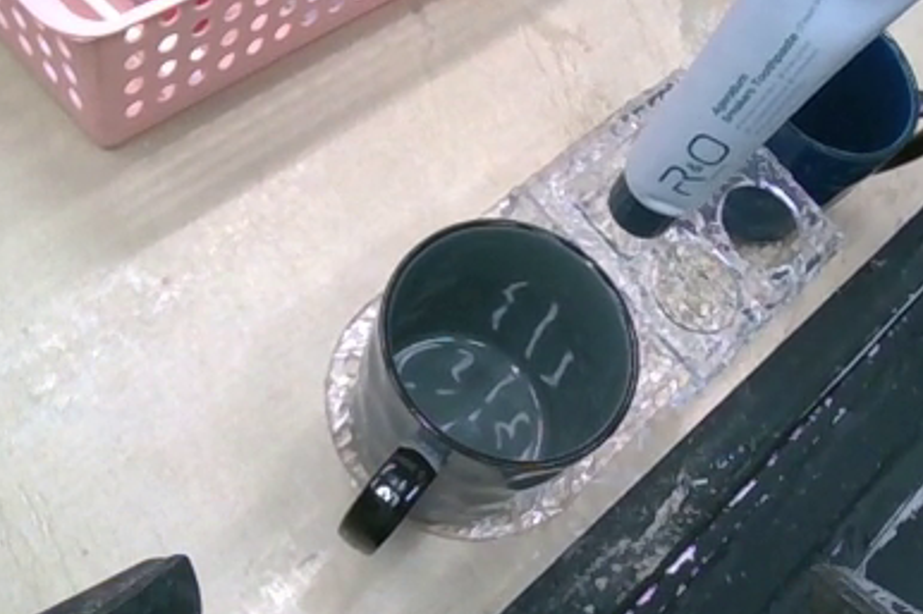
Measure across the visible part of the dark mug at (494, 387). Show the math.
Actual span: about 10.3 cm
Opposite edges: (482, 514), (512, 222)
Span in the image = sqrt((512 - 482)^2 + (514 - 222)^2) = 294 px
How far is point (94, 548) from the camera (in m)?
0.363
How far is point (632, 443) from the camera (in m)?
0.451
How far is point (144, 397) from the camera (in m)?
0.387
